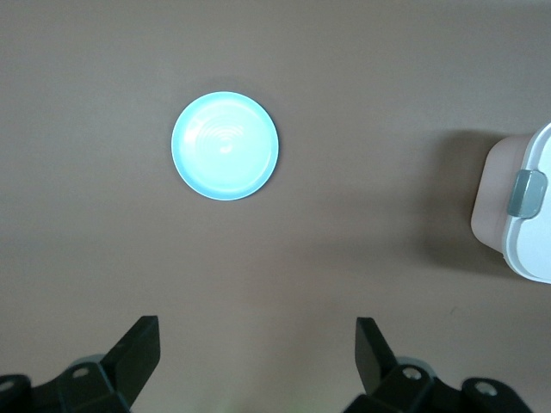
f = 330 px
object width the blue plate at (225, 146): 18.8 cm
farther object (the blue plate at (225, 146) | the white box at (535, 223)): The blue plate
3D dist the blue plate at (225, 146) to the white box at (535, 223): 48.6 cm
